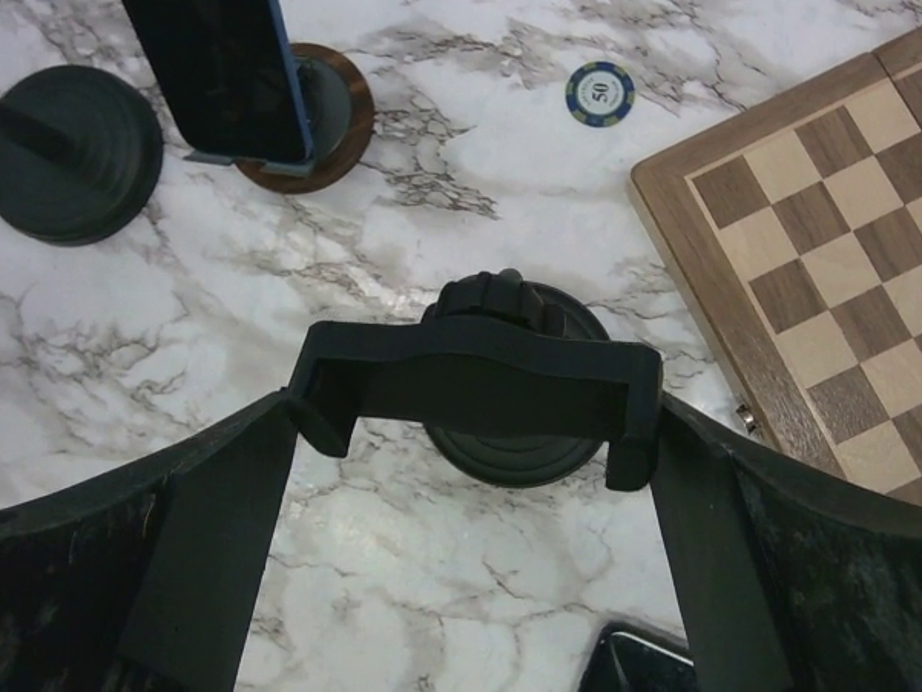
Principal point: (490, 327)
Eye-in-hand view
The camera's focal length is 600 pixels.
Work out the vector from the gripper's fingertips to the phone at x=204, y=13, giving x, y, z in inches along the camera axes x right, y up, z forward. (-4.6, 6.1, 4.2)
